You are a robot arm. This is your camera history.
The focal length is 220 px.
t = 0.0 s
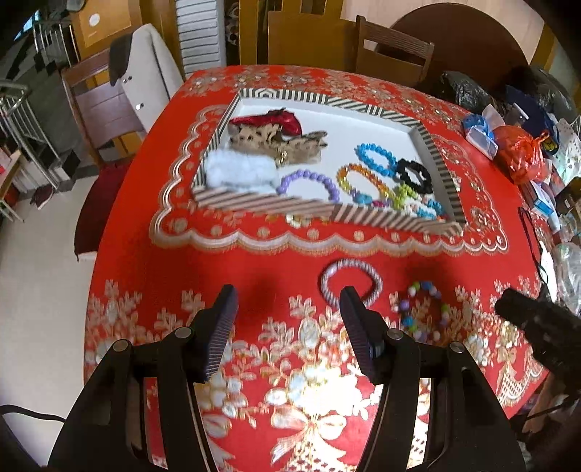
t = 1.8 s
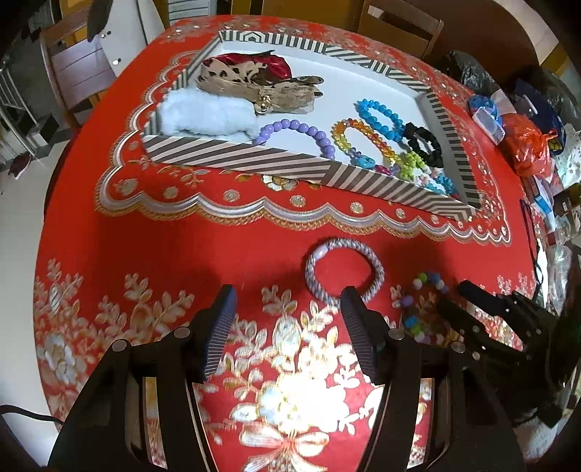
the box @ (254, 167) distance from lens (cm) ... 16.3
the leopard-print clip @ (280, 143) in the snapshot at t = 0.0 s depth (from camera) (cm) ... 25.3
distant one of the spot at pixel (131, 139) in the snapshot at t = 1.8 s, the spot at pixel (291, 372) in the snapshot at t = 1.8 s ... spot at pixel (131, 139) in the snapshot at t = 1.8 s
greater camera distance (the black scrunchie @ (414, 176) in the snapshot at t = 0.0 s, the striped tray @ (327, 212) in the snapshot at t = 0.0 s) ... black scrunchie
